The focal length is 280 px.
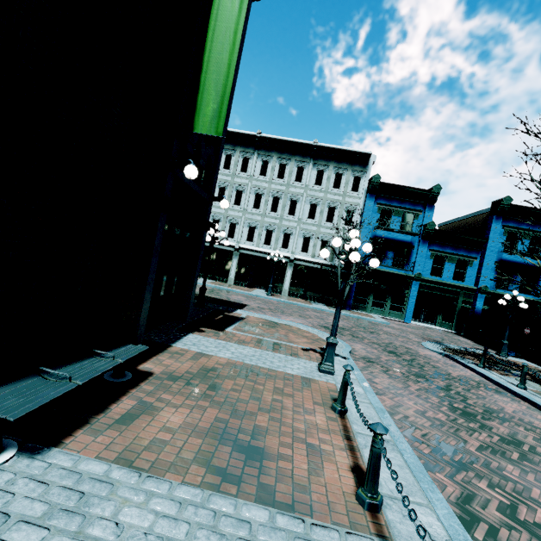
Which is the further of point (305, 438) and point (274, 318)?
point (274, 318)

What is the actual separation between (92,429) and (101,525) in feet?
4.50

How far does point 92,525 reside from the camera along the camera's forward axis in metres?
2.25

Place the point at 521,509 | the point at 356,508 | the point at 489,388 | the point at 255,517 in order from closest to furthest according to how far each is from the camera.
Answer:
1. the point at 255,517
2. the point at 356,508
3. the point at 521,509
4. the point at 489,388

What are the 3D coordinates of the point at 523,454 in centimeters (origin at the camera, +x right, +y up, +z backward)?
(474, -345, -517)

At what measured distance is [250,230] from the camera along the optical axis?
2492 cm

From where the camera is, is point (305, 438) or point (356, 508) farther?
point (305, 438)

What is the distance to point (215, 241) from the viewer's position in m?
11.9

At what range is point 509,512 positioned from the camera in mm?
3587

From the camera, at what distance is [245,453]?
3501 millimetres

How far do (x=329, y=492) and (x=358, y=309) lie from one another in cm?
2164

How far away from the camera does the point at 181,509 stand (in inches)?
99.9

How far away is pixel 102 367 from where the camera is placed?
147 inches

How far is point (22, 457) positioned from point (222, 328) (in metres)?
6.59

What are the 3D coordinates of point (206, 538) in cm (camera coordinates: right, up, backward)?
(-54, -228, -232)

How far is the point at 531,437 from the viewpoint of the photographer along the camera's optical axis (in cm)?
599

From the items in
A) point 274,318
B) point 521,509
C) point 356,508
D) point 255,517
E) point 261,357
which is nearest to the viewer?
point 255,517

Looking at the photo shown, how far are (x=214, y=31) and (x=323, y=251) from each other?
5.54 meters

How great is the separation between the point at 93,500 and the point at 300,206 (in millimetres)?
23802

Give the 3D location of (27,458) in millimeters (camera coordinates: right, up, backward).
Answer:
(-2434, -1890, -2741)

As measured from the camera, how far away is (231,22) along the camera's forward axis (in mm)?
6096

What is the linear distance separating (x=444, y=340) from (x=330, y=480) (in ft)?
59.4

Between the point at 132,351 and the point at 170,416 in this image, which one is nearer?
the point at 170,416
